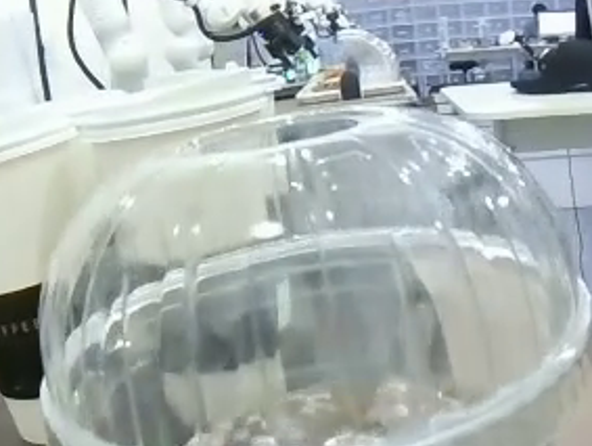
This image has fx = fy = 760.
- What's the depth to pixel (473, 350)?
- about 9.1 cm
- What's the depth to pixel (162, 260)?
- about 10.5 cm
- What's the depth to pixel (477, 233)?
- about 10.0 cm
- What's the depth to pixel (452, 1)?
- about 572.5 cm
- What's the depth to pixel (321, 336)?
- about 9.0 cm
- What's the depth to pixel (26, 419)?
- about 39.0 cm
